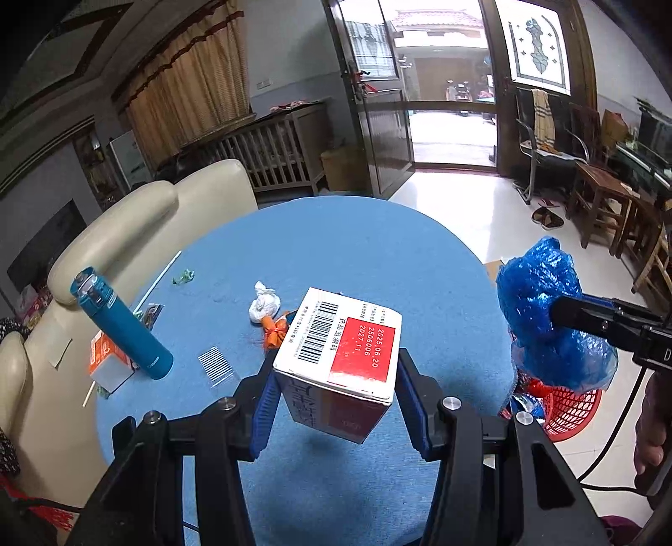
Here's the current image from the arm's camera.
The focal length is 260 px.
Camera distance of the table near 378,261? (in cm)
The depth is 47.4 cm.
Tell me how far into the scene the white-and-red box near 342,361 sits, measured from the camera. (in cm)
Looks like 9.4 cm.
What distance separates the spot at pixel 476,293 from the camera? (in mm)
I'd estimate 370 mm.
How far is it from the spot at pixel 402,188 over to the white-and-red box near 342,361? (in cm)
Around 223.0 cm, point to point.
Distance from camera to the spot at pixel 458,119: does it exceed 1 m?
yes
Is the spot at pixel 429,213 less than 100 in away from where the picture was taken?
yes
